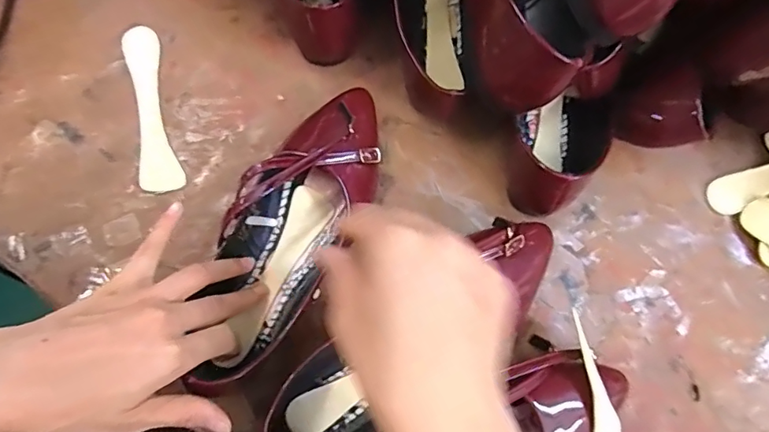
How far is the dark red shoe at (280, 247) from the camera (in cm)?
36.7
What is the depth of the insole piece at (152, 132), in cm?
41.2
